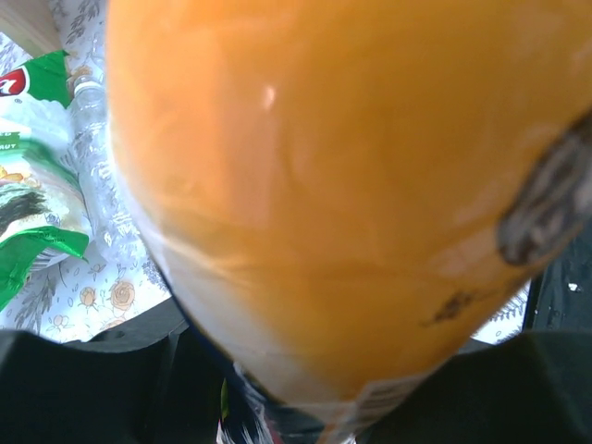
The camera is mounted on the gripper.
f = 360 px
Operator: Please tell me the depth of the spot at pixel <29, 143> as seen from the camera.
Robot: About 318 mm.
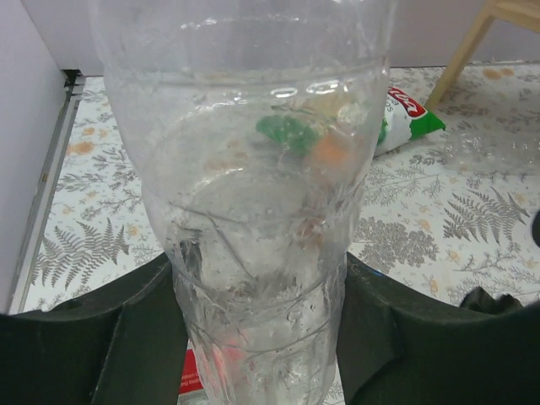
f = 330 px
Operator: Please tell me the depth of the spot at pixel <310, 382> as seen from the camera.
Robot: About 112 mm.
